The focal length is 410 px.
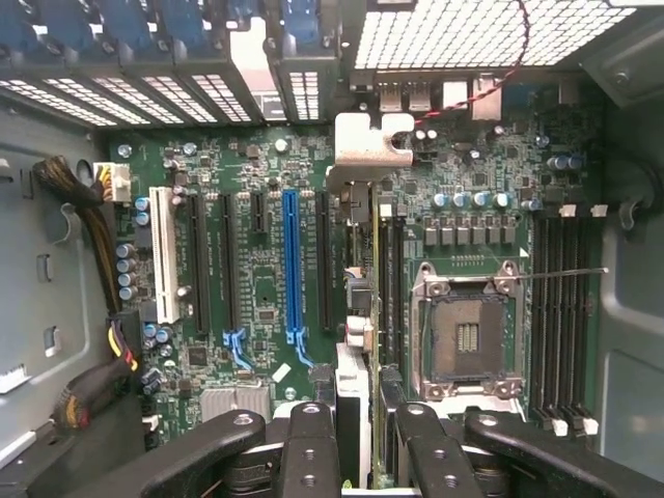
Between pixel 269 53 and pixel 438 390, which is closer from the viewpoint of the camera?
pixel 269 53

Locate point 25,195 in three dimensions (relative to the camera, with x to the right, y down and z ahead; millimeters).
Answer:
(-148, -28, 196)

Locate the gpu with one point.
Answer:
(354,312)

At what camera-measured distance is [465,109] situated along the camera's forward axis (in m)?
0.237

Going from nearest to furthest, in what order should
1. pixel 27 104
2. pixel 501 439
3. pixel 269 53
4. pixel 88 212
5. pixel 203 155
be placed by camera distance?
1. pixel 501 439
2. pixel 269 53
3. pixel 27 104
4. pixel 88 212
5. pixel 203 155

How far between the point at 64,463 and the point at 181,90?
6.96 inches

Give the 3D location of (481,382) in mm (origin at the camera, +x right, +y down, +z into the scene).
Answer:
(103, 87, 276)

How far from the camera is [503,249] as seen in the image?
0.271 metres

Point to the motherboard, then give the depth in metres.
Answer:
[259,280], 0.270 metres

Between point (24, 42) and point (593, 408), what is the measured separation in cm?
37.0

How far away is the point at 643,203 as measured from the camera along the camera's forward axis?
0.241 m

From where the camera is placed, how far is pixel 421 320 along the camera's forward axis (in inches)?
10.76

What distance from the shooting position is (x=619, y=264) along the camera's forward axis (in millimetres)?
263

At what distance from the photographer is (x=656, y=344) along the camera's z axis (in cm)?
23.3

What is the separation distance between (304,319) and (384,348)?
0.186 feet

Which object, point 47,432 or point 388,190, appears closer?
point 47,432

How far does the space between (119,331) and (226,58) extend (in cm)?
17.2

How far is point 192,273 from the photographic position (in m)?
0.264

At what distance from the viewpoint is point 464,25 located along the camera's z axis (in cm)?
17.3
